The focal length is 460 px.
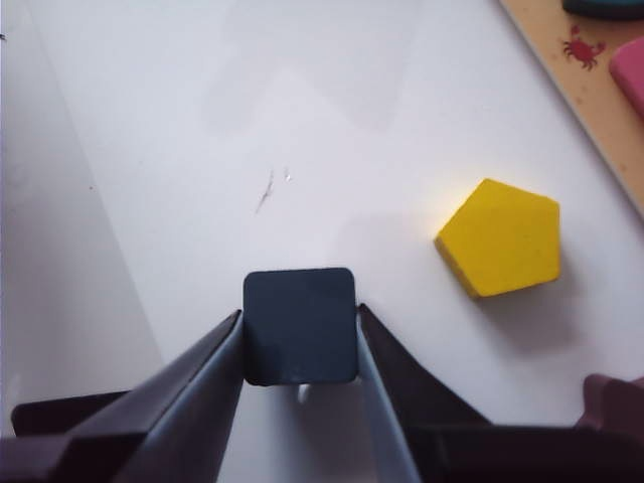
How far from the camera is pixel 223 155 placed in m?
0.170

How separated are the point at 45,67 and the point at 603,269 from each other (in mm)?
221

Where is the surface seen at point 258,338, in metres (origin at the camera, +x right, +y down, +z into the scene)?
(-0.018, 0.026, 0.120)

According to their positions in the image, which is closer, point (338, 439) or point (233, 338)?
point (233, 338)

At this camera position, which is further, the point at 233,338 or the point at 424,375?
the point at 233,338

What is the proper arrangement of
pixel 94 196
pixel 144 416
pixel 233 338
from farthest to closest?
pixel 94 196 → pixel 233 338 → pixel 144 416

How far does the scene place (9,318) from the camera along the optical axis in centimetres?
17.3

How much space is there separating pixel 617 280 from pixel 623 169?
0.114ft

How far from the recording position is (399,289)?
0.158m

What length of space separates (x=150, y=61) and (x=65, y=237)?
0.247 feet

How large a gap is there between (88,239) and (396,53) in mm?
136

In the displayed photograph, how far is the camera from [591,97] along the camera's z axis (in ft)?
0.474

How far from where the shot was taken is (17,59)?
0.619 feet

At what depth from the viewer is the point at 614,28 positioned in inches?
5.60

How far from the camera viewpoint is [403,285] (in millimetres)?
158

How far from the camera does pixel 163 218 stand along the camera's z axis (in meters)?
0.169

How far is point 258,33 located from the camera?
0.176 m

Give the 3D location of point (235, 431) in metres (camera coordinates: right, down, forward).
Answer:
(-0.031, 0.065, 0.157)

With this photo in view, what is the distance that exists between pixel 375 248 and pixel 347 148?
38 mm

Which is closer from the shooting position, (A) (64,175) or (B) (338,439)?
(B) (338,439)

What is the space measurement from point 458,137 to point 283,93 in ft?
0.218

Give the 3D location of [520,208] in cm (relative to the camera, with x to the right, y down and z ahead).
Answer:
(5.8, -0.9, 13.9)

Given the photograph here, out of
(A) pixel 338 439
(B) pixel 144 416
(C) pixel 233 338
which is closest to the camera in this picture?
(B) pixel 144 416
